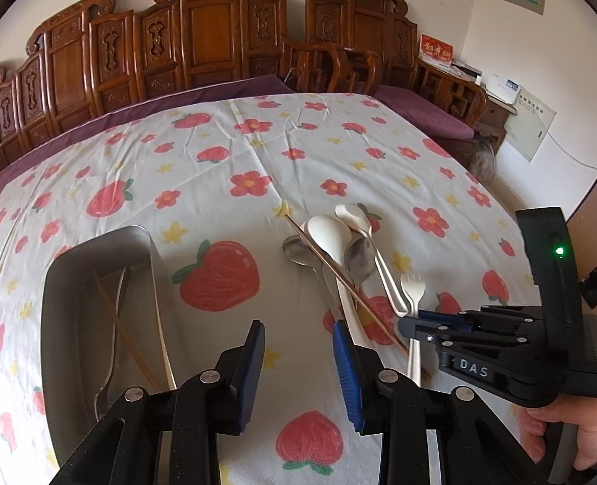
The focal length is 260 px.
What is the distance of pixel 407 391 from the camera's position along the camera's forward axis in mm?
64

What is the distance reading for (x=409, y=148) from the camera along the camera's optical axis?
1.476ft

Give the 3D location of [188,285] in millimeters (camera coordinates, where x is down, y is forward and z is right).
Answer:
(39, 224, -104)

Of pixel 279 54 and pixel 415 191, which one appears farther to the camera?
pixel 279 54

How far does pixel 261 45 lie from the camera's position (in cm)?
93.5

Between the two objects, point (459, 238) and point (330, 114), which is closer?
point (459, 238)

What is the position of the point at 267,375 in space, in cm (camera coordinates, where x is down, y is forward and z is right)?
(10.2, 18.0, -2.4)

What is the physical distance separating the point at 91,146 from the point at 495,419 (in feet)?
2.23

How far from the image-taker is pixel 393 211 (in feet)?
1.04

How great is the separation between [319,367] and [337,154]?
1.048 feet

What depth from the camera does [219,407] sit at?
0.07m

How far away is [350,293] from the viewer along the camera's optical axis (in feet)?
0.76

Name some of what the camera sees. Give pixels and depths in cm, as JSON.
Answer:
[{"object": "strawberry-print tablecloth", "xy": [224, 162], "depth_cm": 35.3}]

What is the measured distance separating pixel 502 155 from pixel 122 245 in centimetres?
201.5

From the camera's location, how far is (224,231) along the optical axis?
0.27 meters

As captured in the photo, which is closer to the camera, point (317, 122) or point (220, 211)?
point (220, 211)

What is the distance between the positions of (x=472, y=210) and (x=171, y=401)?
0.44 m

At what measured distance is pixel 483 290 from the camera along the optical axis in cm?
25.0
